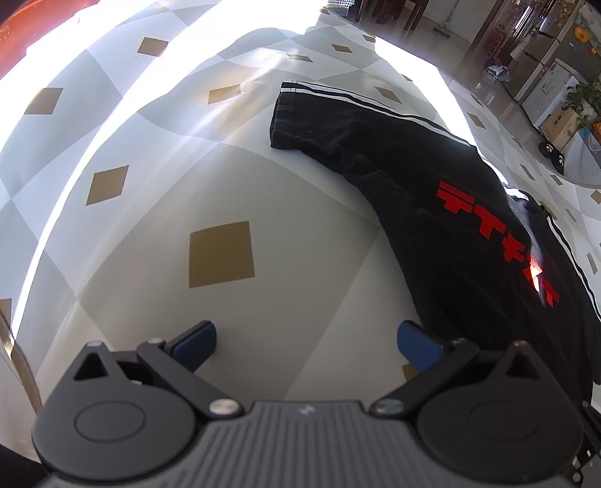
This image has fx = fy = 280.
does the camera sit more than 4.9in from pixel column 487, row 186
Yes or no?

Yes

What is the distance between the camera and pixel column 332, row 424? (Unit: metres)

Approx. 0.055m

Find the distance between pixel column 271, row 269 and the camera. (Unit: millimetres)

Approx. 178mm

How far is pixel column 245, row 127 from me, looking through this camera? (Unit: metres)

Approx. 0.250m

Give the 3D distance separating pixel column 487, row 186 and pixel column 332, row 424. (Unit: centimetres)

Approx. 32.8cm

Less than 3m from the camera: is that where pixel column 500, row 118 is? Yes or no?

Yes

